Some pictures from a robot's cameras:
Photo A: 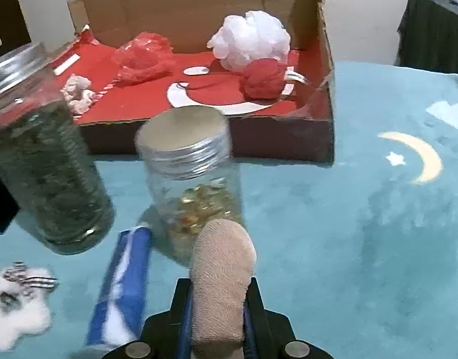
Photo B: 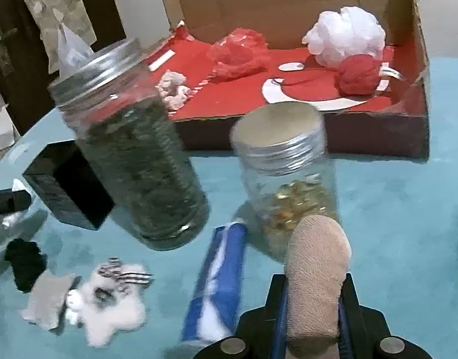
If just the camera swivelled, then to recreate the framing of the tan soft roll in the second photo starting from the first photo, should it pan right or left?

Left.

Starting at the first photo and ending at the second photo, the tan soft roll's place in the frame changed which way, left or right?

Right.

